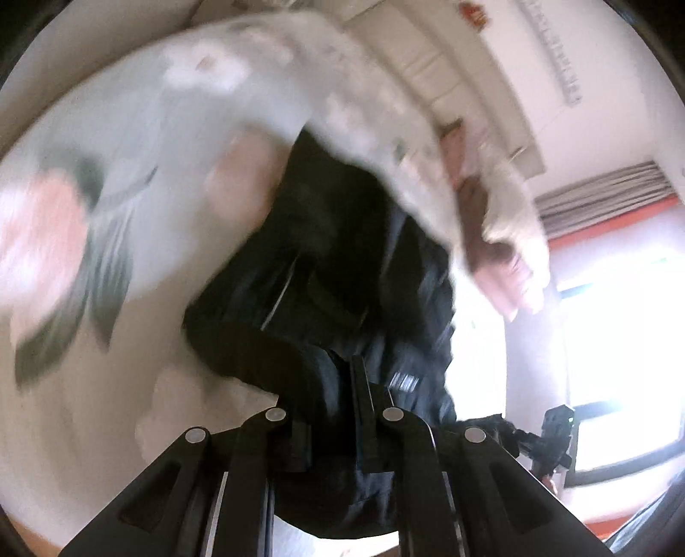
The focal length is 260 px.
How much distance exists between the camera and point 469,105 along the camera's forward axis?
1156 mm

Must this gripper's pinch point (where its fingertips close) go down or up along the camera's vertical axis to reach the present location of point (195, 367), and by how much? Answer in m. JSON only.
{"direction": "down", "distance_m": 0.039}

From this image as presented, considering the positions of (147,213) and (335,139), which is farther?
(335,139)

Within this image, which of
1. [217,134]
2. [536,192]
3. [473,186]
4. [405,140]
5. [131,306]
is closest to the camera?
[131,306]

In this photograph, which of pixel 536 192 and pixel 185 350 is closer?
pixel 185 350

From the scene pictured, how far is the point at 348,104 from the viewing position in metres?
0.601

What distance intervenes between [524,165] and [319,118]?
1721 mm

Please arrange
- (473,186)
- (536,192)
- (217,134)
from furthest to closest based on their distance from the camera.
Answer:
(536,192), (473,186), (217,134)

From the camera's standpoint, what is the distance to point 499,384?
3.130ft

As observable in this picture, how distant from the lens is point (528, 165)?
137.3cm

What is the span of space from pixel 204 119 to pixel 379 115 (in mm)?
657

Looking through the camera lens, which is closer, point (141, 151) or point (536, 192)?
point (141, 151)

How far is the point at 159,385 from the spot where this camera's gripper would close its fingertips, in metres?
0.182

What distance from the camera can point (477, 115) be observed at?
1198 mm

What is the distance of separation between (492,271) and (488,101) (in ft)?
3.782

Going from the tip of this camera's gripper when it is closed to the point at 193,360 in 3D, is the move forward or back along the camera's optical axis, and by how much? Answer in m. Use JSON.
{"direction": "forward", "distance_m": 0.093}

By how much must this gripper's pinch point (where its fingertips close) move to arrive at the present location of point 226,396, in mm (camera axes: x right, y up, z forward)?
(-113, -72, 105)

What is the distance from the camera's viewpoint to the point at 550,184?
150.9cm

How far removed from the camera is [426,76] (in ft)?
3.478

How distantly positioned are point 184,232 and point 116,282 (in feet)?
0.306

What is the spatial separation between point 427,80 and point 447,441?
1668mm

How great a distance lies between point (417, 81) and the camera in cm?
109.4

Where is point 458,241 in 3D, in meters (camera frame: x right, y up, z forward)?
(0.451, 0.184, 0.907)

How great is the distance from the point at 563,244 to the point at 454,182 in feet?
4.161

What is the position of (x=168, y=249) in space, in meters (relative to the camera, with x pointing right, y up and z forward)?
(-0.173, 0.043, 0.228)

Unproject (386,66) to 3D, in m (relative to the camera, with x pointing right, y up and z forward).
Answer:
(0.268, 1.235, 1.048)

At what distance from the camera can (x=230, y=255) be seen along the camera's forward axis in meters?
0.278
